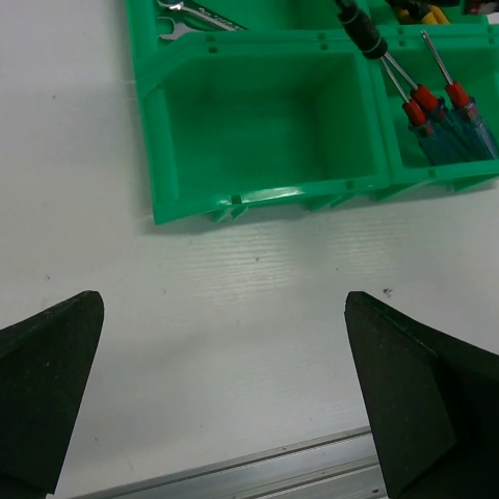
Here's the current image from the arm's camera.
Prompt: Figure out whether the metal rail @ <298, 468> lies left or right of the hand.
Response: right

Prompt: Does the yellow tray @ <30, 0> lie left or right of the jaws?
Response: no yellow tray in view

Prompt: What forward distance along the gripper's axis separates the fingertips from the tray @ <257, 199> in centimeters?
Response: 12.8 centimetres

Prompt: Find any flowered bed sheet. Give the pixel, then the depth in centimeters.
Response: not visible

